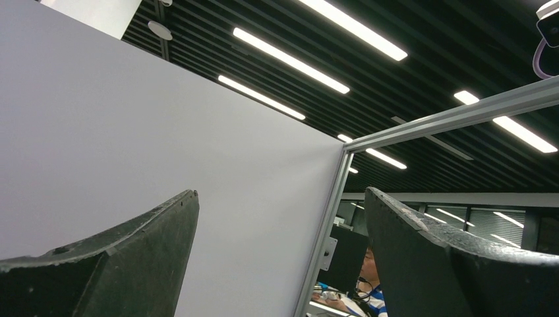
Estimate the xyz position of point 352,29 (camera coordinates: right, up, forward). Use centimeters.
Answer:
(46.3, 87.8, 192.1)

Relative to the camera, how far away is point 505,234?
3789 millimetres

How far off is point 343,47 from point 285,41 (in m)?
0.504

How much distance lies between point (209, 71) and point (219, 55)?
41.1 cm

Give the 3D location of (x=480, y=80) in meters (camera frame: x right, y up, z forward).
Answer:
(1.395, 0.555, 2.000)

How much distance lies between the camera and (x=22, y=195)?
638 mm

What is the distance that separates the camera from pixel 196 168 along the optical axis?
76.0 centimetres

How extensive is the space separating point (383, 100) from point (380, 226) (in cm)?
276.7

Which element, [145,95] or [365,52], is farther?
[365,52]

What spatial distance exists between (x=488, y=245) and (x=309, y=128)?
2.624 feet

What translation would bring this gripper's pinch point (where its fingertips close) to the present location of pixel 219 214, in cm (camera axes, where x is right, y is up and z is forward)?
(-17.1, -13.0, 62.0)

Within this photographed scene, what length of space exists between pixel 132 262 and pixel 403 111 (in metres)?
2.976

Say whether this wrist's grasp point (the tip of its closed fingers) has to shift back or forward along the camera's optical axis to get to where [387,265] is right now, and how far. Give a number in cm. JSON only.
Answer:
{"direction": "back", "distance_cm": 3.4}

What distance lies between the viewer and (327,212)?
85.4 centimetres

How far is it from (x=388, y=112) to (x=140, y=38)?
2756 millimetres

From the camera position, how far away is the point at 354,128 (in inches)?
132.01

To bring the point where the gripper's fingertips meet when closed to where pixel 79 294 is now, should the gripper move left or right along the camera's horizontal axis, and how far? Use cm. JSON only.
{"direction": "left", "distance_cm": 4.3}

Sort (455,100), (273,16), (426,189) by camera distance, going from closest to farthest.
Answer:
(273,16) → (455,100) → (426,189)

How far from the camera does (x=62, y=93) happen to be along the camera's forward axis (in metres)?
0.678

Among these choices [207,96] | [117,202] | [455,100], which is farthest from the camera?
[455,100]

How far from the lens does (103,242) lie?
81mm

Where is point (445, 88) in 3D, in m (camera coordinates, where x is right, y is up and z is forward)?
(1.263, 0.551, 2.216)

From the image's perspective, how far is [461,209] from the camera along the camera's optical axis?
429.6cm

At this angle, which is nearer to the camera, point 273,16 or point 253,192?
point 253,192

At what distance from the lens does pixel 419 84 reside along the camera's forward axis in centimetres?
230.4

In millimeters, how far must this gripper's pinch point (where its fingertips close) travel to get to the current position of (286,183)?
688

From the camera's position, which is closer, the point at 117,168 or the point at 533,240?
the point at 117,168
